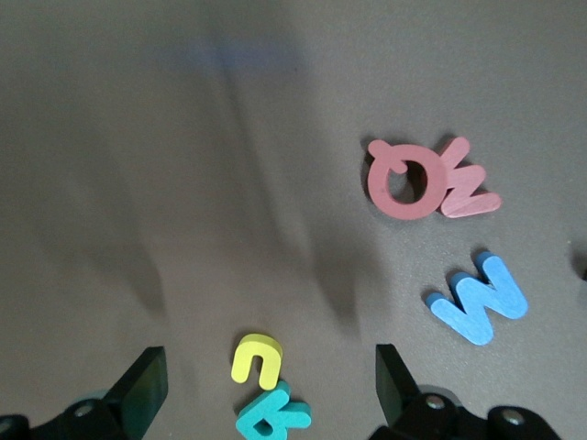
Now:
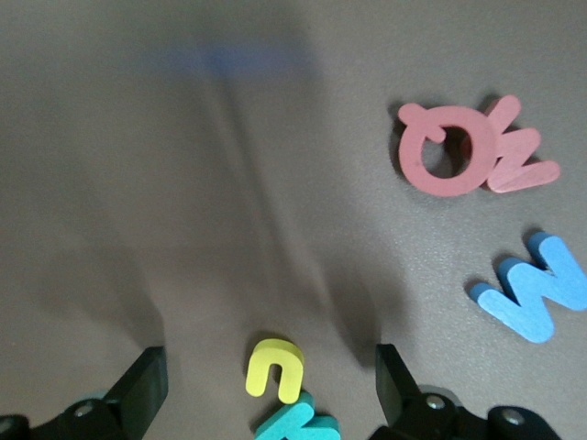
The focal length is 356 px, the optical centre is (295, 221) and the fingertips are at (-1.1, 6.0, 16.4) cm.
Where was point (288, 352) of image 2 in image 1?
[269, 345]
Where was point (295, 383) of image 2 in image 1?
[274, 372]
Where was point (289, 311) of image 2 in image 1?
[271, 310]
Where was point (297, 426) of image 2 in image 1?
[274, 410]
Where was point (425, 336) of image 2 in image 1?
[387, 337]
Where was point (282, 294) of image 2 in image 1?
[267, 295]
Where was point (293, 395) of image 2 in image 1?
[272, 383]
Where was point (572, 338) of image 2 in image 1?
[510, 342]
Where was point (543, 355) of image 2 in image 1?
[486, 355]
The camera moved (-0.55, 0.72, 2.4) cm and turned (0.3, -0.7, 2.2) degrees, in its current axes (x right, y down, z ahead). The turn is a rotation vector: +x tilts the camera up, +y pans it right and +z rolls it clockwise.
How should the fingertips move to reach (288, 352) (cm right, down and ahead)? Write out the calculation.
Same point in image 1: (269, 345)
Lens distortion: small
Corrected for the turn = (269, 345) rotated by (-0.3, 0.7, -2.2) degrees = (278, 348)
Disparity in x = 278 - 288 = -10 px
Pixels from centre = 278 - 295 = -17 px
Depth = (focal length * move right - pixels from centre * move ahead) / disparity = (356 * (-0.55) - (-17) * 2.4) / (-10) = (-195.8 - (-40.8)) / (-10) = -155 / (-10) = 15.5 cm
Right of the camera = (x - centre x) * depth / focal length = (288 - 295) * 15.5 / 356 = -0.3 cm
Down from the camera = (y - centre y) * depth / focal length = (352 - 221) * 15.5 / 356 = 5.7 cm
From the fingertips = (right, down, depth) - fingertips = (-0.3, 5.7, 15.5) - (-1.1, 6.0, 16.4) = (0.8, -0.3, -0.9) cm
Would the fingertips close on that exact spot? yes
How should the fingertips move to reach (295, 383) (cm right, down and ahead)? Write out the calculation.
Same point in image 1: (274, 372)
Lens distortion: small
Corrected for the turn = (274, 372) rotated by (-0.3, 0.7, -2.2) degrees = (284, 375)
Disparity in x = 284 - 295 = -11 px
Pixels from centre = 284 - 295 = -11 px
Depth = (focal length * move right - pixels from centre * move ahead) / disparity = (356 * (-0.55) - (-11) * 2.4) / (-11) = (-195.8 - (-26.4)) / (-11) = -169.4 / (-11) = 15.4 cm
Right of the camera = (x - centre x) * depth / focal length = (295 - 295) * 15.4 / 356 = 0.0 cm
Down from the camera = (y - centre y) * depth / focal length = (383 - 221) * 15.4 / 356 = 7.0 cm
From the fingertips = (right, down, depth) - fingertips = (0.0, 7.0, 15.4) - (-1.1, 6.0, 16.4) = (1.1, 1.0, -1.0) cm
Would the fingertips close on that exact spot? maybe
